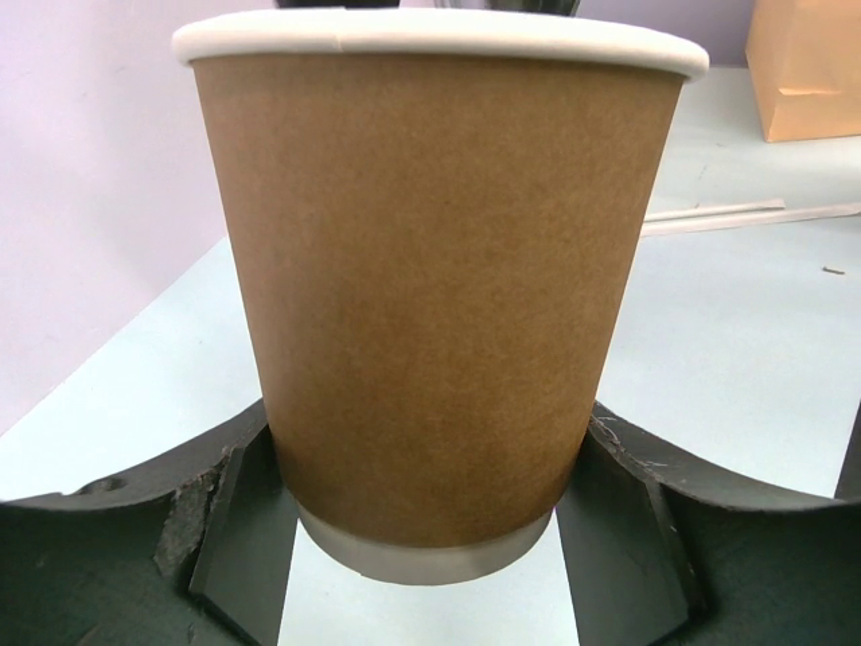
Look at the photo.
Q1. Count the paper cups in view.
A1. There is one paper cup.

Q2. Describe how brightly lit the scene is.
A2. Brightly lit

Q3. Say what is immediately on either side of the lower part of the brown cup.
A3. A dark gripper finger is on each side of the lower part of the cup.

